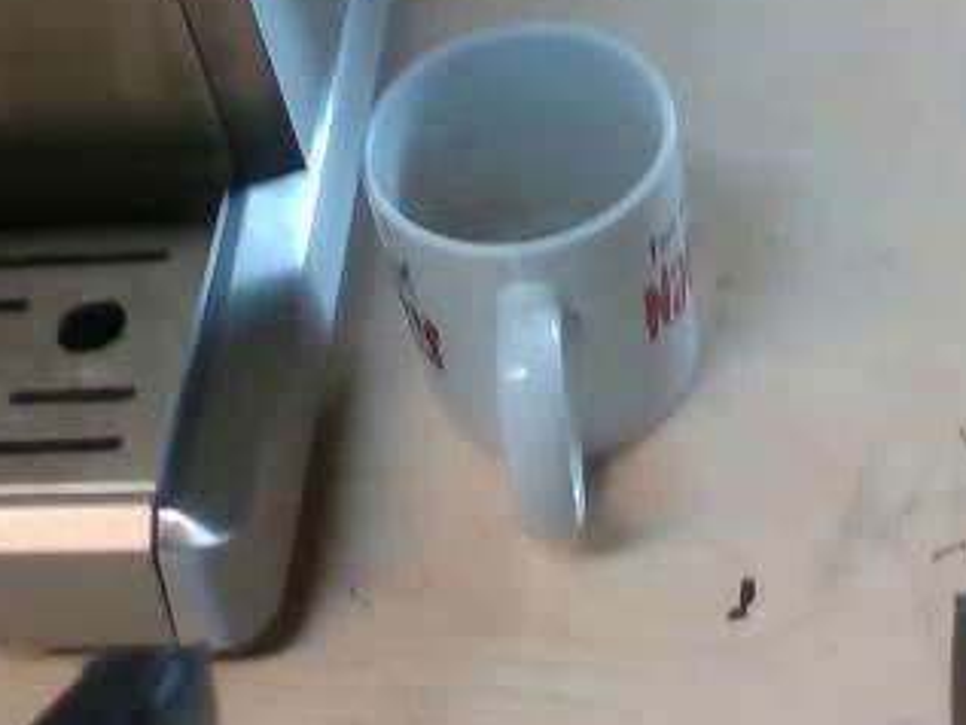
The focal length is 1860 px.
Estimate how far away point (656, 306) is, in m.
0.489
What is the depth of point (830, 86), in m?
0.601
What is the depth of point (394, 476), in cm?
52.7
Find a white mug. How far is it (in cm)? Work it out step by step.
Pixel: (525, 150)
Edge pixels: (484, 31), (609, 445)
Span in pixels = √((609 − 484)² + (445 − 31)²) = 432 px
Actual span ≈ 11.8 cm
Distance from the camera = focal length × actual span / span in pixels = 1860 × 11.8 / 432 = 50.8 cm
